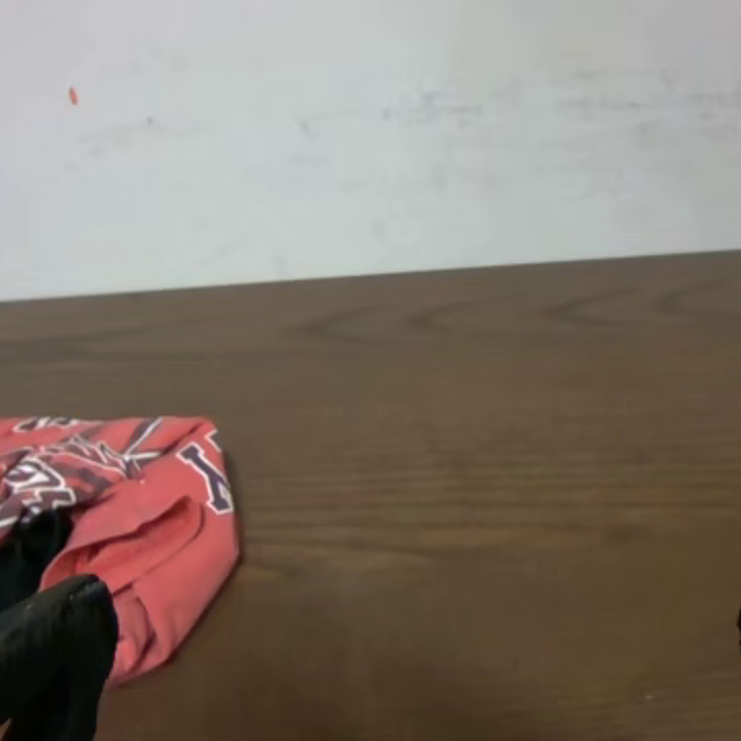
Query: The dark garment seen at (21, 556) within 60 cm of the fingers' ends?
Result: Yes
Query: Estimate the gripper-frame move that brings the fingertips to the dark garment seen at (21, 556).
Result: Left by 17.3 cm / down by 12.2 cm / forward by 14.6 cm
